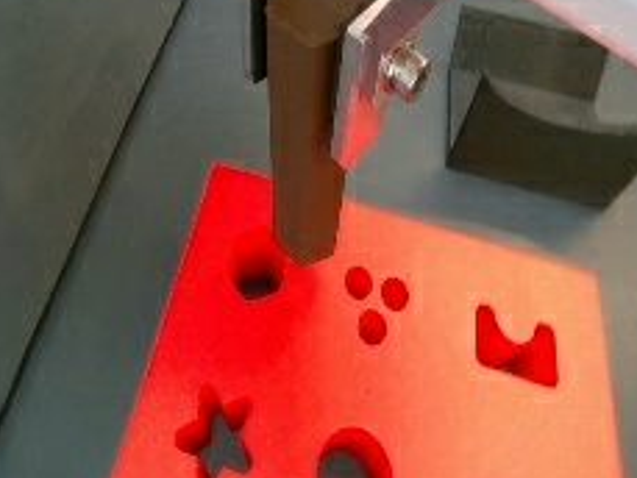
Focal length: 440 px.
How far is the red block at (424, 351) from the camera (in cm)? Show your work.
Physical span ≈ 23.3 cm
Edge pixels: (154, 351), (605, 351)
Span in the image = 605 − 154 = 451 px
Depth = focal length × physical span / span in the image = 440 × 23.3 / 451 = 22.7 cm
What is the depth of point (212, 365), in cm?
21.8
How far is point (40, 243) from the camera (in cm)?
27.4
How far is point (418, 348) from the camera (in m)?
0.223
